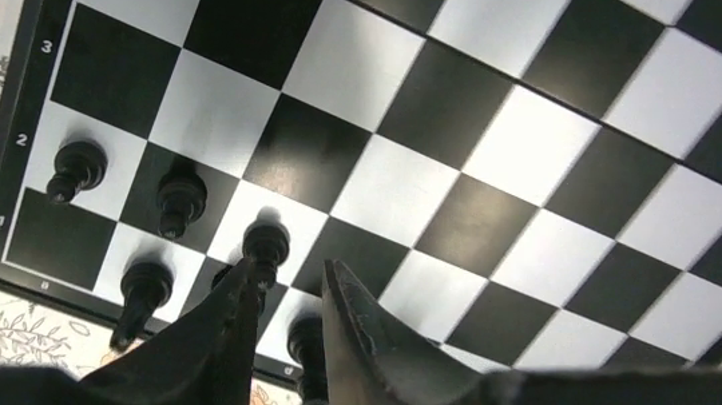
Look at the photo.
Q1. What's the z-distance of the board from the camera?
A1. 17 cm

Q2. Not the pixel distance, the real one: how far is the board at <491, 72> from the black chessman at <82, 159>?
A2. 13 cm

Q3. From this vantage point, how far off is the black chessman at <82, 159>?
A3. 18 cm

